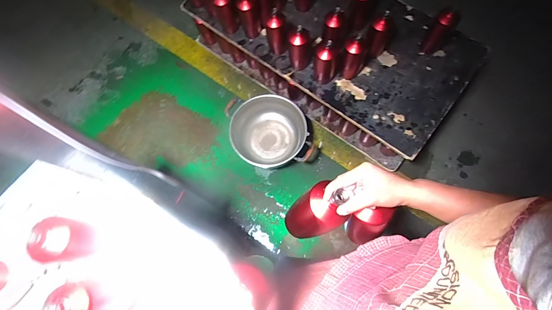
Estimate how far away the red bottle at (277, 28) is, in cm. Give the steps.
Edges: (275, 7), (276, 54)
Actual size ≈ 19.1 cm
Apparent size = sqrt((276 - 275)^2 + (54 - 7)^2) = 47 px
Focal length ≈ 290 px
Depth = focal length * actual size / apparent size = 290 * 19.1 / 47 = 117.9 cm
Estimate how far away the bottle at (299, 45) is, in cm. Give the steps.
Edges: (298, 25), (301, 70)
Actual size ≈ 18.1 cm
Apparent size = sqrt((301 - 298)^2 + (70 - 25)^2) = 45 px
Depth = focal length * actual size / apparent size = 290 * 18.1 / 45 = 116.6 cm
